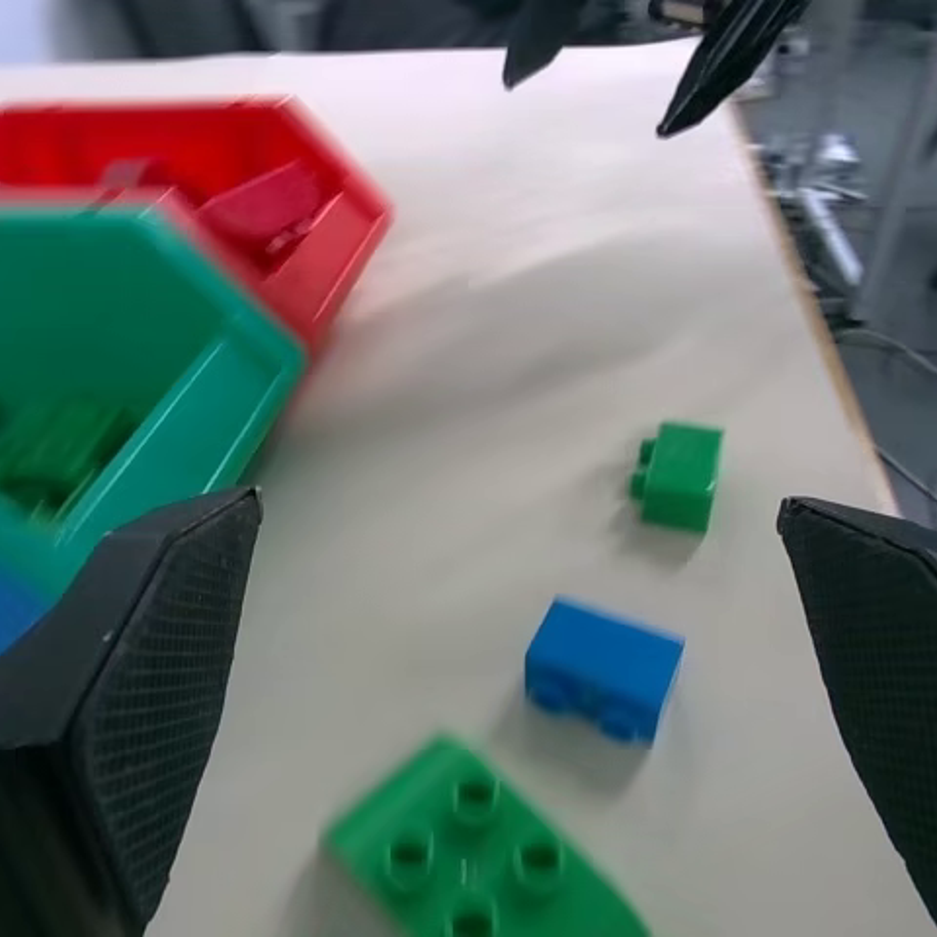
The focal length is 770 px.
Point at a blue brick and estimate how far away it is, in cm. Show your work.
Pixel: (600, 668)
Endpoints: (530, 649), (665, 694)
Size in the image = √((665 - 530)² + (694 - 649)²) = 142 px
True size ≈ 3.2 cm
Distance = focal length · true size / size in the image = 770 · 3.2 / 142 = 17.4 cm
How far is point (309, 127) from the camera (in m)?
0.337
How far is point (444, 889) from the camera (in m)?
0.134
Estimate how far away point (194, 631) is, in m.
0.076
